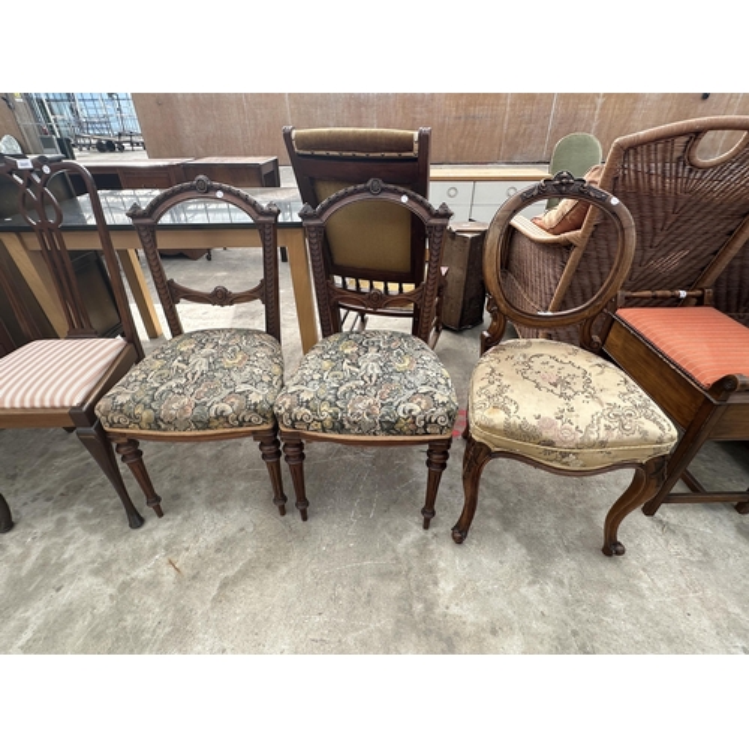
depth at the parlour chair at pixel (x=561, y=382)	101.5 cm.
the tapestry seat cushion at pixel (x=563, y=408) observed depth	94.7 cm.
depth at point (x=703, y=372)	103.9 cm.
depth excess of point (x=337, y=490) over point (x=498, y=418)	33.2 cm.
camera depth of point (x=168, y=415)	99.5 cm.
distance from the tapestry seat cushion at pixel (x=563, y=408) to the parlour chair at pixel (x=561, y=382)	8.9 cm.
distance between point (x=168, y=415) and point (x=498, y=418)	72.6 cm.
